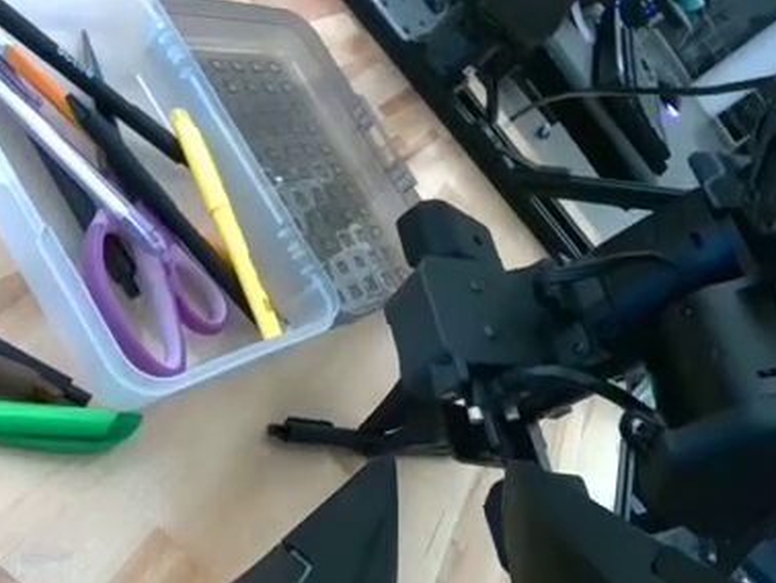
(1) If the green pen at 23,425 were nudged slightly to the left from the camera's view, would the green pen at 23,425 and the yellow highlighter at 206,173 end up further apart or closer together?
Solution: Further apart.
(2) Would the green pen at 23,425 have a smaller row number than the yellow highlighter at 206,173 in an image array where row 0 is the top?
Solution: No.
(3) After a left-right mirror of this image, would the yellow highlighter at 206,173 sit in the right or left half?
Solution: Right.
